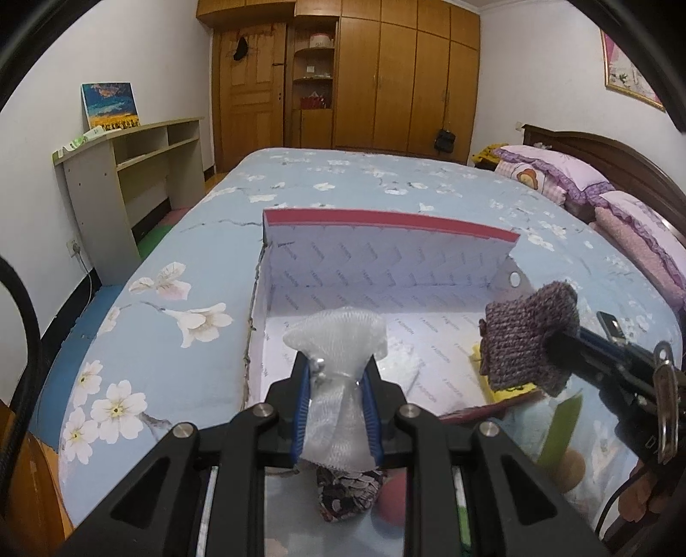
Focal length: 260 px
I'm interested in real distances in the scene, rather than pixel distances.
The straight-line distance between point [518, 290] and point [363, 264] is 0.19 m.
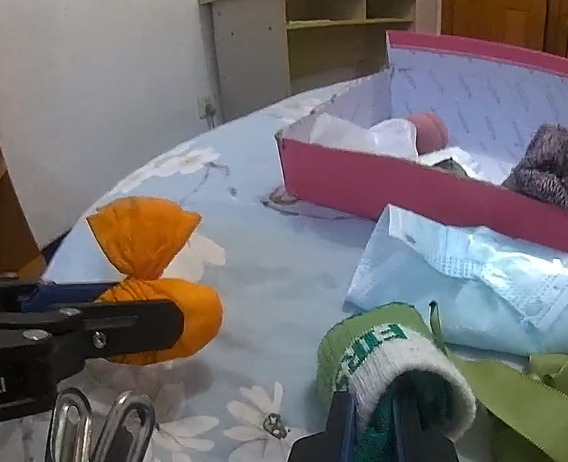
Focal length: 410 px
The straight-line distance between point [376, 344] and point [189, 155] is 0.33 m.
